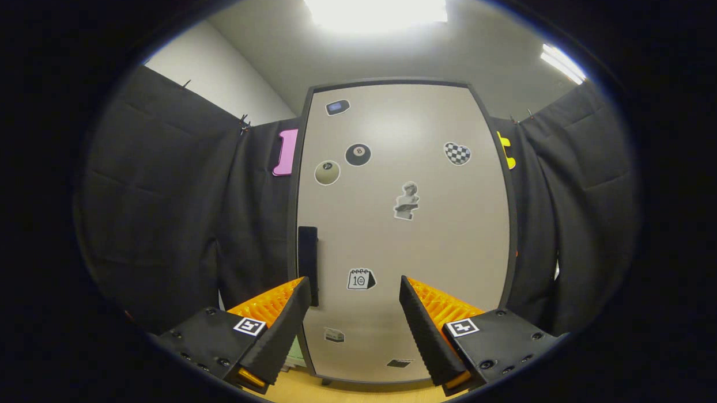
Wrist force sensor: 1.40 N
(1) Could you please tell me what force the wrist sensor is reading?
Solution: It reads 1.40 N.
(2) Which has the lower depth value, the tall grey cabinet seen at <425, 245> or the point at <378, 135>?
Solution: The tall grey cabinet seen at <425, 245>.
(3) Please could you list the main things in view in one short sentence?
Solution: I can see a pale panel with stickers, dark curtains, ceiling lights, a pink object, a yellow object and two gripper fingers.
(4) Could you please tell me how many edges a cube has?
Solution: A cube has twelve edges.
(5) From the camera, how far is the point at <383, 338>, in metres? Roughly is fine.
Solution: 0.23 metres.
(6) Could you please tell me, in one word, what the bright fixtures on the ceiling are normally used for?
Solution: Lighting
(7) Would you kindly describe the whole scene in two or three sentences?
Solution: A tall, pale panel with a dark frame stands in the middle of the view, with several stickers on its surface and a long black piece along its left side. Dark fabric hangs on both sides, and the ceiling is lit from above. Two black gripper fingers with orange ribbed pads reach in from the bottom.
